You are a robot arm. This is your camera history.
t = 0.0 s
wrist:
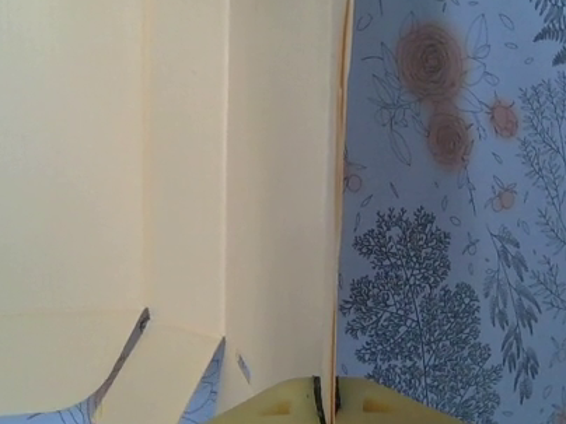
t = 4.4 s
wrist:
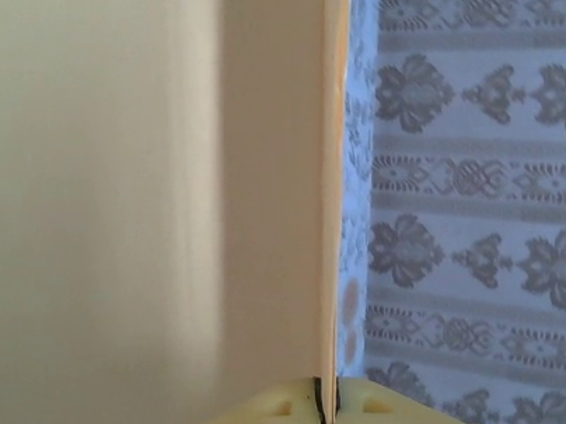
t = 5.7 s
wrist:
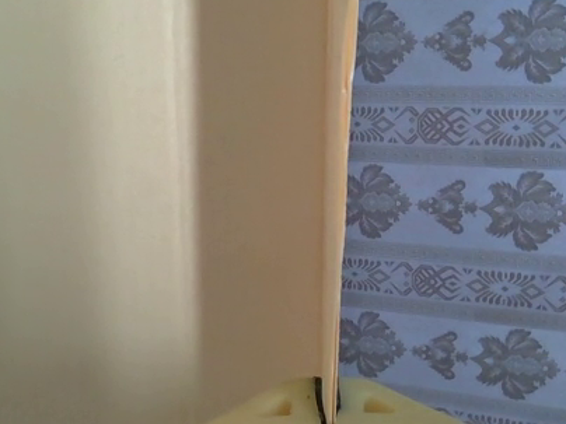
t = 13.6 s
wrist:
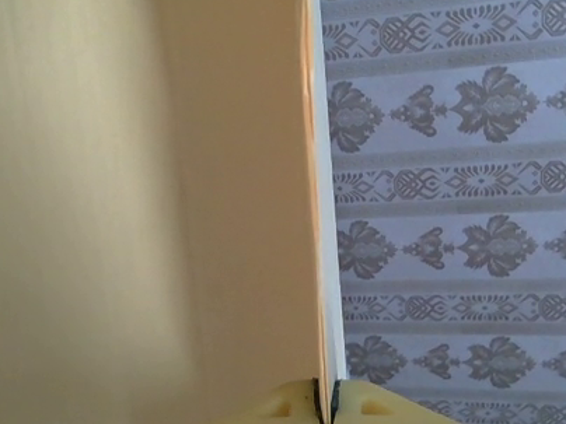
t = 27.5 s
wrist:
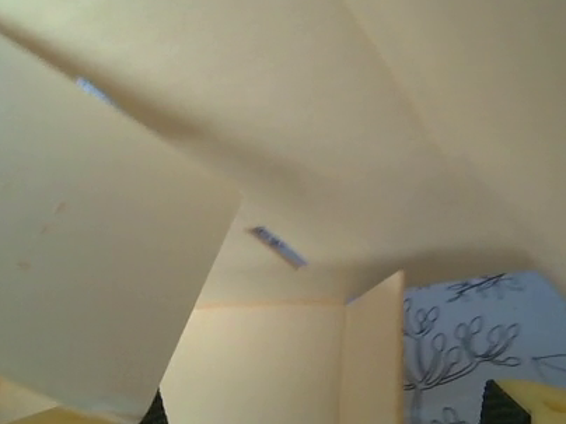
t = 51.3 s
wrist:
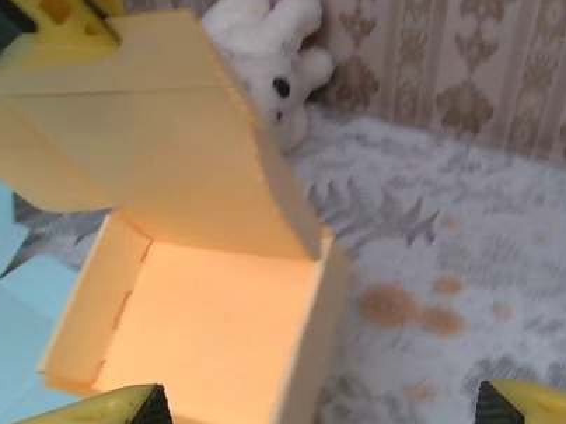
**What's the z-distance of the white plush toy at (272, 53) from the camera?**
56.4 cm

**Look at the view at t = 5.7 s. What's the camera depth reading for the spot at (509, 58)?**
43.5 cm

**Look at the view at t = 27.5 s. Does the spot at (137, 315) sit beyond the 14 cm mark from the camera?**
no

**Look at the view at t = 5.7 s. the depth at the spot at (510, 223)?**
46.0 cm

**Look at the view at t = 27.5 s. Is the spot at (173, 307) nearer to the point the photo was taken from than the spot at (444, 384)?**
yes

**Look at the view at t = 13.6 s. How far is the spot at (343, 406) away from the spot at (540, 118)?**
45.8 cm

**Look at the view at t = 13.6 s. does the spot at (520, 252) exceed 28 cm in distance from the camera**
yes

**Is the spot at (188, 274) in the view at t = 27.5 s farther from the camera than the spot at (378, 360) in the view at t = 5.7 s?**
no

